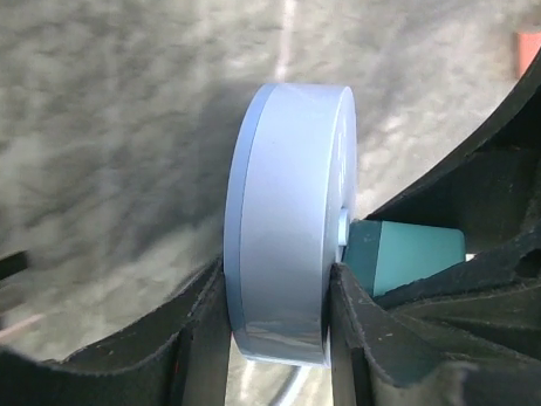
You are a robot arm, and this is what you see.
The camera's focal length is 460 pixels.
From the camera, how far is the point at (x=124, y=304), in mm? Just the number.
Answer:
180
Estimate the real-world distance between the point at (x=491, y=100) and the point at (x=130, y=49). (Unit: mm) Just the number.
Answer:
289
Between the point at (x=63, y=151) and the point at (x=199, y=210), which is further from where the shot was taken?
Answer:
point at (x=199, y=210)
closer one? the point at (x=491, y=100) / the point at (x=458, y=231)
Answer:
point at (x=458, y=231)
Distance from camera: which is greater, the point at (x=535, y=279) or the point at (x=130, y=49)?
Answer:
point at (x=130, y=49)
